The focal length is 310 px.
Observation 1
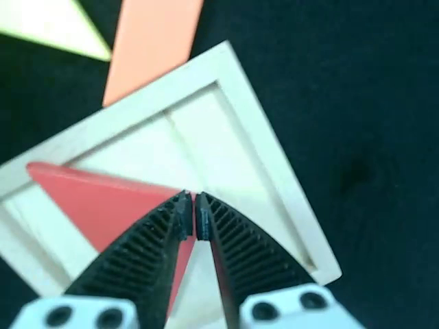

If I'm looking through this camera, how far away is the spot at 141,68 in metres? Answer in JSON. {"answer_m": 0.119}
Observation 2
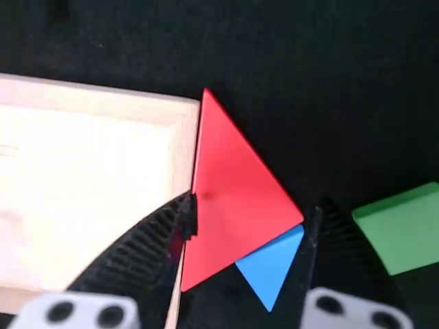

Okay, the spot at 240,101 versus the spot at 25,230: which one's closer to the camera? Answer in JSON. {"answer": "spot at 240,101"}
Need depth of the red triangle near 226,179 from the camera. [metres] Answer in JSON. {"answer_m": 0.135}
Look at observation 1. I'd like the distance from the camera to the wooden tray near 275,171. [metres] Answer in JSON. {"answer_m": 0.141}
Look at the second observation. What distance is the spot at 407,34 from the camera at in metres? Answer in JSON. {"answer_m": 0.114}
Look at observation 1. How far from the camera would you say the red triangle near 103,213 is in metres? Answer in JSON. {"answer_m": 0.128}
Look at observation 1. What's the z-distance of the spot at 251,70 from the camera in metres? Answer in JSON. {"answer_m": 0.129}
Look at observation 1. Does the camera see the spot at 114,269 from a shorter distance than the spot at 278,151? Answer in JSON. {"answer": true}
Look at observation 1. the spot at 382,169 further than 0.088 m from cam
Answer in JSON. {"answer": true}
